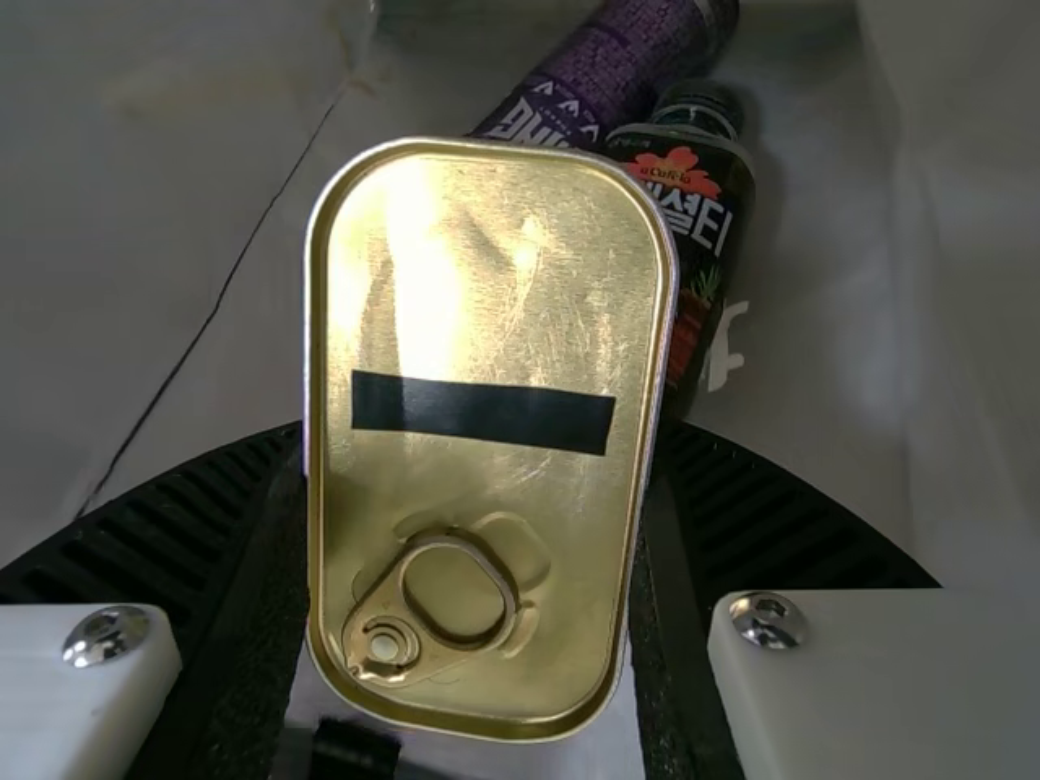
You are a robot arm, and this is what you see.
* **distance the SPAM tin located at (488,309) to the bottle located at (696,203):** 0.155 m
